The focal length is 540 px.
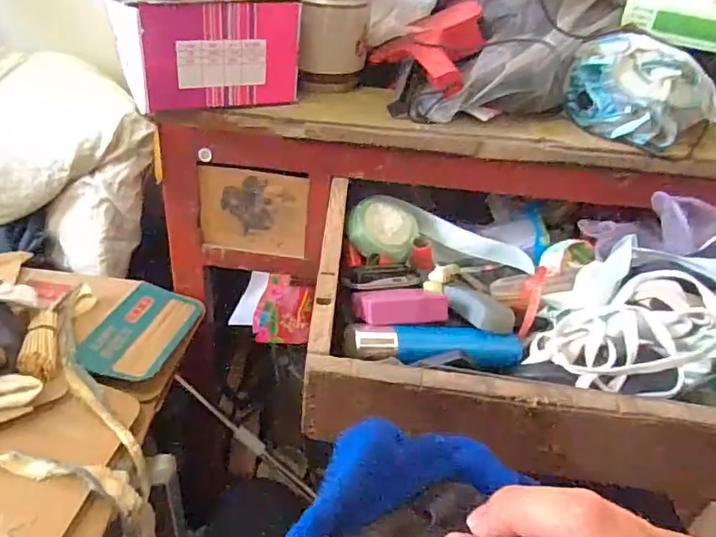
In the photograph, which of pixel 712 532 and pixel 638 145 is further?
pixel 712 532

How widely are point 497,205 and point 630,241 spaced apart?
201mm

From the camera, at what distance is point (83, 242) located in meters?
0.822

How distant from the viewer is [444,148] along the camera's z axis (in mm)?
568

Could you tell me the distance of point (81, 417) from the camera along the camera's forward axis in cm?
48.7

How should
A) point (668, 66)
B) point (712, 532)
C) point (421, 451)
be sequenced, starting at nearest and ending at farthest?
point (421, 451) < point (668, 66) < point (712, 532)

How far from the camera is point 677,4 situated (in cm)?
57.8

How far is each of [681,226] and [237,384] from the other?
88.3 cm

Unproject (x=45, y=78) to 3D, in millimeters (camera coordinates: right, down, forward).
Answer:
(-537, -325, 854)

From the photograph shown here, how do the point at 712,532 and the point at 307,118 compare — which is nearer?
the point at 307,118

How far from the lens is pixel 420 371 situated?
17.25 inches

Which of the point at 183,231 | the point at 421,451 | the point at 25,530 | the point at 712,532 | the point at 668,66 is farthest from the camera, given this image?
the point at 712,532

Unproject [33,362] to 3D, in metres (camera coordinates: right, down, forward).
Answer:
(-0.316, 0.091, 0.492)

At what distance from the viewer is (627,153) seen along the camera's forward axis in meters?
0.552

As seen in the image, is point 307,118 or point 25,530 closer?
point 25,530

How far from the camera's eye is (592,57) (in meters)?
0.569

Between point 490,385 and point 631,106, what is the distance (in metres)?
0.313

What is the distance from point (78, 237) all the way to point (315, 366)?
1.941 feet

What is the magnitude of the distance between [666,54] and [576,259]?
20.9cm

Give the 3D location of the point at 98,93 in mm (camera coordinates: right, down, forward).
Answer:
(-457, -306, 886)

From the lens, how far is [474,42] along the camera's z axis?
60.1 cm

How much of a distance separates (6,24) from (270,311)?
2.590 feet

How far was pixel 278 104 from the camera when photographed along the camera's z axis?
1.875ft
